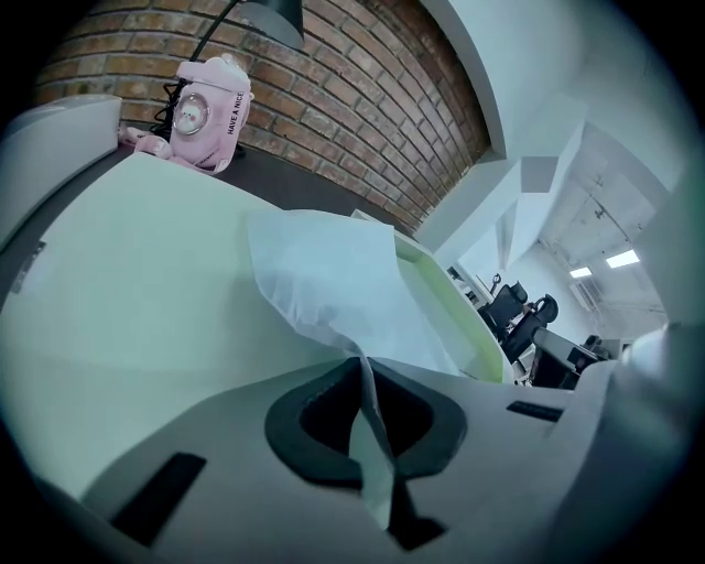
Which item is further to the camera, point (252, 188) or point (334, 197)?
point (334, 197)

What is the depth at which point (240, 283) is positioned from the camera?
108 millimetres

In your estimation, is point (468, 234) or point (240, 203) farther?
point (468, 234)

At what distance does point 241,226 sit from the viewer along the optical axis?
0.142 m

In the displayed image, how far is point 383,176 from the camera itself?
608 mm

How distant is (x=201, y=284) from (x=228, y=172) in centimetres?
24.6

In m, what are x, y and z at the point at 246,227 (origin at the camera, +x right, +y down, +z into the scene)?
(-0.108, -0.053, 0.147)

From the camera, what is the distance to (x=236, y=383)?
0.068m

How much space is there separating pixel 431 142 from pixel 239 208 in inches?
30.53

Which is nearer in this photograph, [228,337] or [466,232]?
[228,337]

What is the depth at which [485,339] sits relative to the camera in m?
0.235

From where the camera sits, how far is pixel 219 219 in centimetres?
12.5

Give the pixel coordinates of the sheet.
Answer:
(331, 292)

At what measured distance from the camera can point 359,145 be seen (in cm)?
47.6

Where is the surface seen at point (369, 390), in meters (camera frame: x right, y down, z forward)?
(0.010, 0.071, 0.094)

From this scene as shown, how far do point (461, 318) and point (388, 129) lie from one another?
2.056 feet

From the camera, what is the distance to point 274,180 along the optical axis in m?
0.285

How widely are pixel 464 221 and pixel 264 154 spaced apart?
935 millimetres
